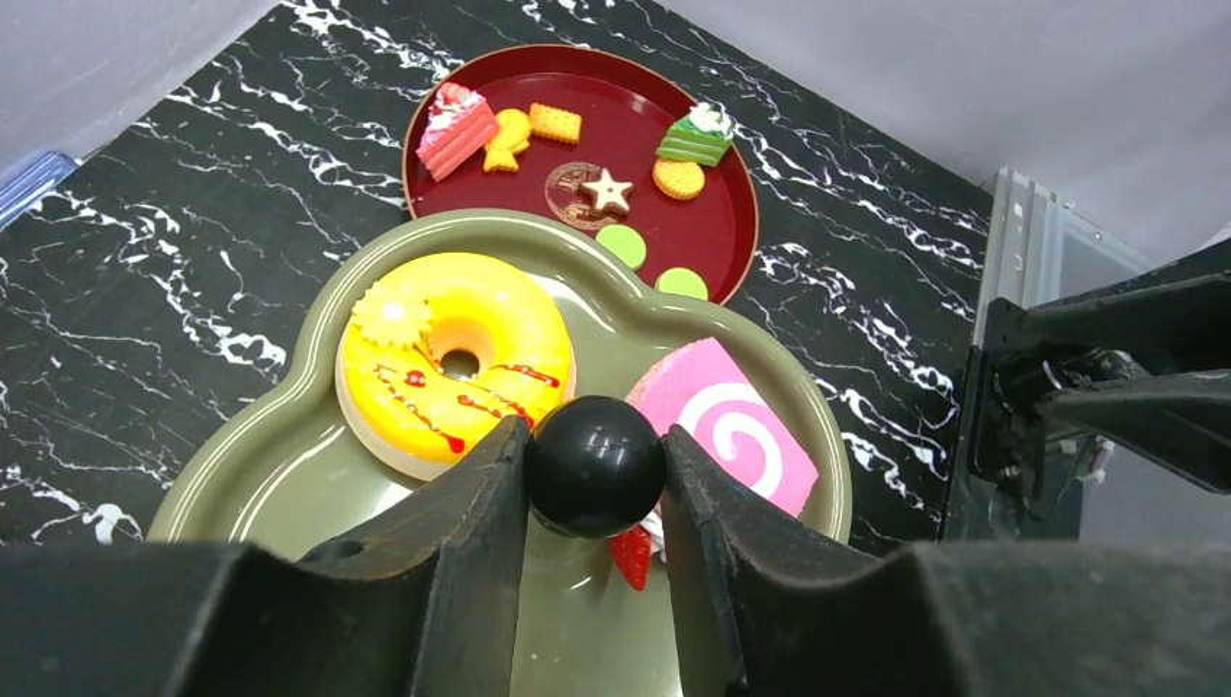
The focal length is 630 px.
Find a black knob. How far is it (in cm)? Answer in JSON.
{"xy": [595, 458], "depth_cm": 12.2}
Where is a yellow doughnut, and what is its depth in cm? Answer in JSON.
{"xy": [455, 301], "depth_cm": 17.4}
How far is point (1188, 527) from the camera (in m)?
0.580
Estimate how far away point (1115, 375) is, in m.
0.461
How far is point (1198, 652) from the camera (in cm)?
3.0
